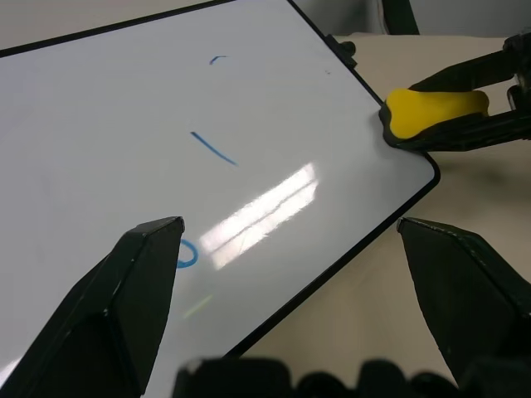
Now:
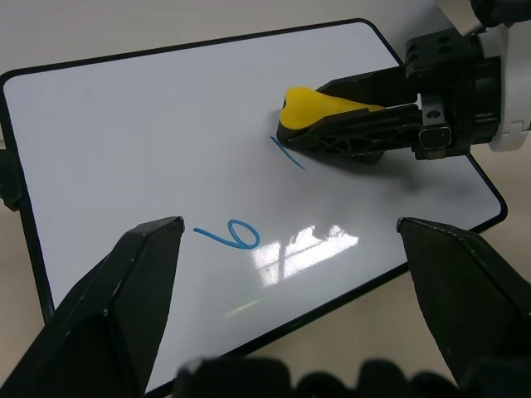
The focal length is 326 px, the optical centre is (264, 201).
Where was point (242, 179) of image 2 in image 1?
[168, 188]
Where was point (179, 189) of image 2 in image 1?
[96, 213]
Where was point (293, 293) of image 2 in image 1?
[244, 303]
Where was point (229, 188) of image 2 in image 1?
[155, 201]
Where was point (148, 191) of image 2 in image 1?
[59, 223]
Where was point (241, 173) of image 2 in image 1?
[165, 182]
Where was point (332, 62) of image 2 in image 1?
[247, 42]
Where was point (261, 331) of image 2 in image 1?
[217, 351]
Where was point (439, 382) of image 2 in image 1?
on the gripper
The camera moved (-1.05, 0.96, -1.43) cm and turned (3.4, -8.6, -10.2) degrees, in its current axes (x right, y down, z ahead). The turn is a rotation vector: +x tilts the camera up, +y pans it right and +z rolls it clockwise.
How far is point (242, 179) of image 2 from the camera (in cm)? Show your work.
In image 1: (168, 188)
Lens distortion: small
With the camera's turn undone = (168, 188) rotated by (-3.4, 8.6, 10.2) degrees = (221, 195)
Disparity in x = 221 − 242 = -21 px
Pixels from centre = 221 − 264 = -43 px
Depth = (focal length × move right − pixels from centre × move ahead) / disparity = (326 × (-1.05) − (-43) × (-1.43)) / (-21) = (-342.3 − 61.49) / (-21) = -403.79 / (-21) = 19.2 cm
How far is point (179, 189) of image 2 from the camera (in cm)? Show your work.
In image 1: (96, 213)
Lens distortion: small
With the camera's turn undone = (96, 213) rotated by (-3.4, 8.6, 10.2) degrees = (152, 207)
Disparity in x = 152 − 179 = -27 px
Pixels from centre = 152 − 264 = -112 px
Depth = (focal length × move right − pixels from centre × move ahead) / disparity = (326 × (-1.05) − (-112) × (-1.43)) / (-27) = (-342.3 − 160.16) / (-27) = -502.46 / (-27) = 18.6 cm
